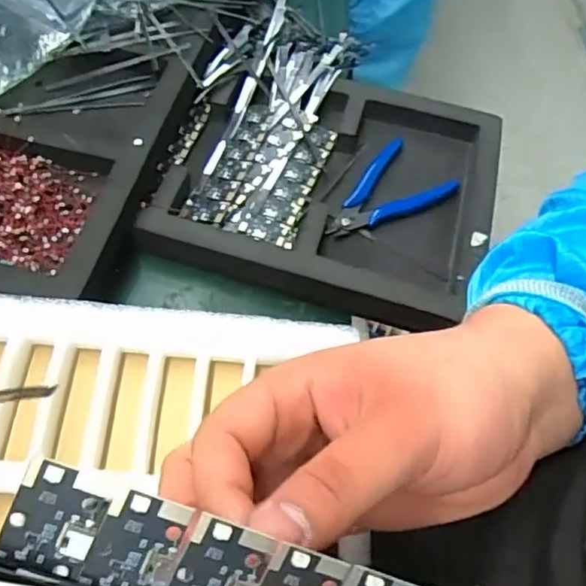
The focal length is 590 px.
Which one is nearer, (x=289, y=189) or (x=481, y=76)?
(x=289, y=189)

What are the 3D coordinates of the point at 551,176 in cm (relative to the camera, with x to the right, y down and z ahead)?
(70.3, -32.0, 164.6)

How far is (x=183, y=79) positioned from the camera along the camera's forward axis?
0.466 meters

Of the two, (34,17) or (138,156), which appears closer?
(138,156)

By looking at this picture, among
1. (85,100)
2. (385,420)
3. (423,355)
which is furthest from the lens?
(85,100)

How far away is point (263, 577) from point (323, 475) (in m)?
0.034

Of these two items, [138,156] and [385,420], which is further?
[138,156]

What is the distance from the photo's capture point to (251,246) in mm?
425

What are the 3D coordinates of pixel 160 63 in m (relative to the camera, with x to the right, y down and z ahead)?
(-0.109, -0.189, 0.470)

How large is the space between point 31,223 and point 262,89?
0.784 ft

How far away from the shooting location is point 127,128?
441 mm

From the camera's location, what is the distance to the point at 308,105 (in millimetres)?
506

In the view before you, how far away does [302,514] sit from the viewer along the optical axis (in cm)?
17.5

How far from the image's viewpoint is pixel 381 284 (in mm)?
415

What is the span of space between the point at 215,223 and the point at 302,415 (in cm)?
25.8

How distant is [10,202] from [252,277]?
0.178 metres

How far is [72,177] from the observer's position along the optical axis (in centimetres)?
42.4

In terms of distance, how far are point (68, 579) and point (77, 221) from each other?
291mm

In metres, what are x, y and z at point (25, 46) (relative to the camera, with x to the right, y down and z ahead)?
(-0.219, -0.202, 0.459)

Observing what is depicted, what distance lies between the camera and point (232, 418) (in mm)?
203

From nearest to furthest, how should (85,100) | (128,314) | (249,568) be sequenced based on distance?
1. (249,568)
2. (128,314)
3. (85,100)

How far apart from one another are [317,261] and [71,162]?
19.6 centimetres

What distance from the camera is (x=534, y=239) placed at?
27.8 cm
